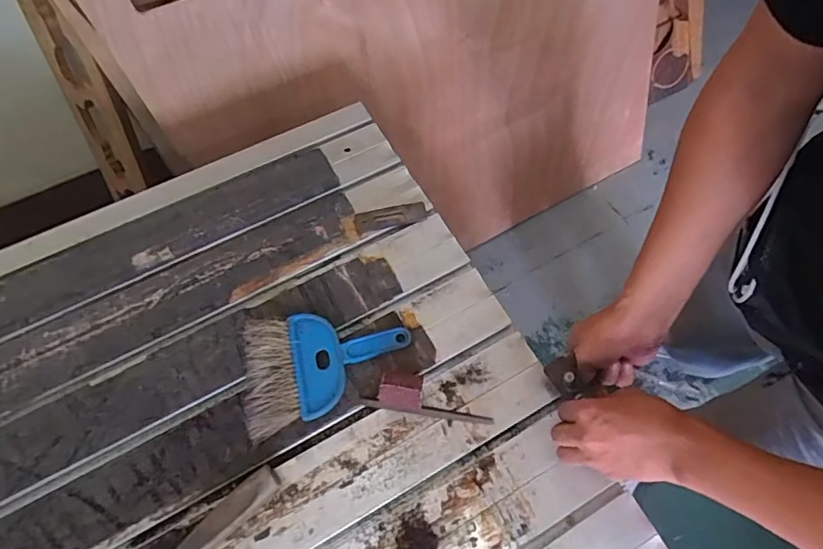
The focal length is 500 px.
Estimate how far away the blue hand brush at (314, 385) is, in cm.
57.5
